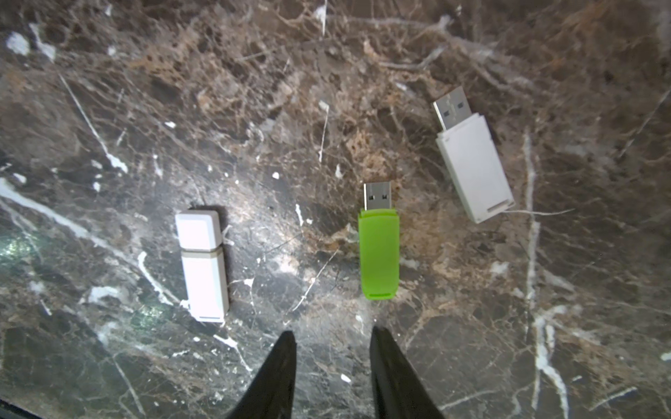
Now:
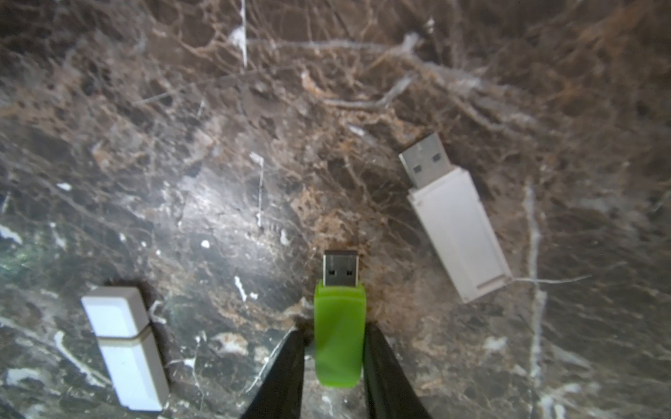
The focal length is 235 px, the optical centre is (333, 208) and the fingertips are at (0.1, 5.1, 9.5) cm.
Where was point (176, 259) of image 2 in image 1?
[251, 188]
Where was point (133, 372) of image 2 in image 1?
[209, 281]
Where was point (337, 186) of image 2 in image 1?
[383, 130]
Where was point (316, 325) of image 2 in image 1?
[360, 242]
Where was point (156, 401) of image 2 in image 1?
[222, 311]
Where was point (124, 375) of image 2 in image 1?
[200, 285]
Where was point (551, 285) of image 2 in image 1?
[543, 216]
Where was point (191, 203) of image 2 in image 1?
[269, 141]
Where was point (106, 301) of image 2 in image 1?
[196, 217]
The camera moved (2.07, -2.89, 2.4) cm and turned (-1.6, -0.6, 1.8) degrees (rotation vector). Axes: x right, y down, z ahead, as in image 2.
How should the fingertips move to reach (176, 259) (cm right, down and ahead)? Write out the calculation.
In image 1: (251, 188)
Lens distortion: small
Corrected for the turn = (251, 188) rotated by (1.6, 0.6, -1.8) degrees = (253, 184)
Parallax in x = 253 - 176 = 77 px
Pixels from centre = 253 - 333 = -80 px
Depth = (focal length * move right - pixels from centre * move ahead) / parallax = (235 * 2.07 - (-80) * 2.4) / 77 = (486.45 - (-192)) / 77 = 678.45 / 77 = 8.8 cm
Right of the camera = (x - centre x) * depth / focal length = (176 - 333) * 8.8 / 235 = -5.9 cm
Down from the camera = (y - centre y) * depth / focal length = (259 - 208) * 8.8 / 235 = 1.9 cm
Offset = (right, down, depth) - fingertips = (-5.9, 1.9, 8.8) - (0.1, 5.1, 9.5) = (-6.0, -3.2, -0.7) cm
Would closing now pinch that exact spot? no
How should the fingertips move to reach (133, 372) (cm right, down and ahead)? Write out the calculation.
In image 1: (209, 281)
Lens distortion: small
Corrected for the turn = (209, 281) rotated by (1.6, 0.6, -1.8) degrees = (215, 277)
Parallax in y = 277 - 372 = -95 px
Pixels from centre = 277 - 208 = 69 px
Depth = (focal length * move down - pixels from centre * move ahead) / parallax = (235 * (-2.89) - 69 * 2.4) / (-95) = (-679.15 - 165.6) / (-95) = -844.75 / (-95) = 8.9 cm
Right of the camera: about -7.6 cm
Down from the camera: about 5.8 cm
Offset = (right, down, depth) - fingertips = (-7.6, 5.8, 8.9) - (0.1, 5.1, 9.5) = (-7.7, 0.7, -0.6) cm
Would closing now pinch that exact spot? no
